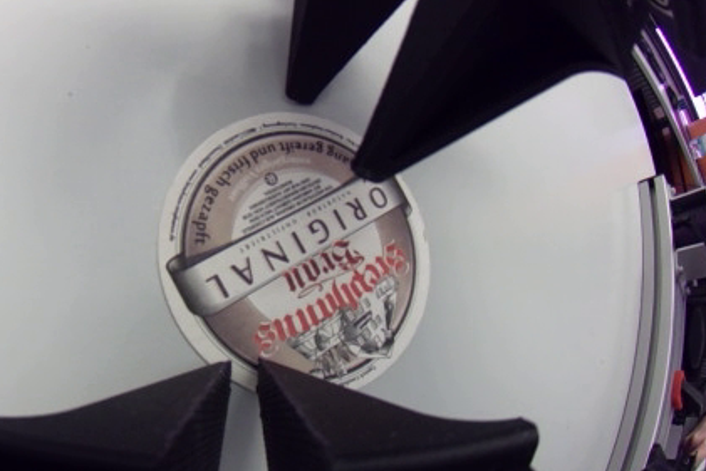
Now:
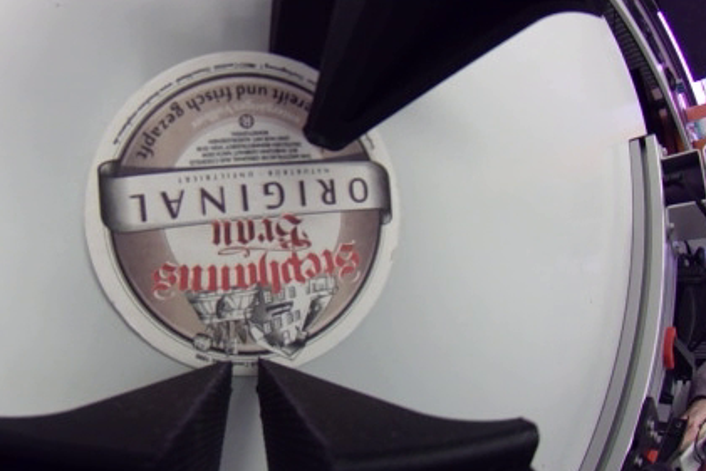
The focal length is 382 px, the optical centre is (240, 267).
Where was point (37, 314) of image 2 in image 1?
hidden
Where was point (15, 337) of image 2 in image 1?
hidden
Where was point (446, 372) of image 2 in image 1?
hidden
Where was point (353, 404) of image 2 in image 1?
on the gripper
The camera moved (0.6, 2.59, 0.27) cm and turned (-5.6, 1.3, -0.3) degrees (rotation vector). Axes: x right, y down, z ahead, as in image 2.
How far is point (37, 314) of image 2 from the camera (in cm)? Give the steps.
Match in image 1: hidden, so can't triangulate
Estimated depth ≈ 10.3 cm
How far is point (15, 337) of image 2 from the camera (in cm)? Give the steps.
Match in image 1: hidden, so can't triangulate
Estimated depth ≈ 10.1 cm
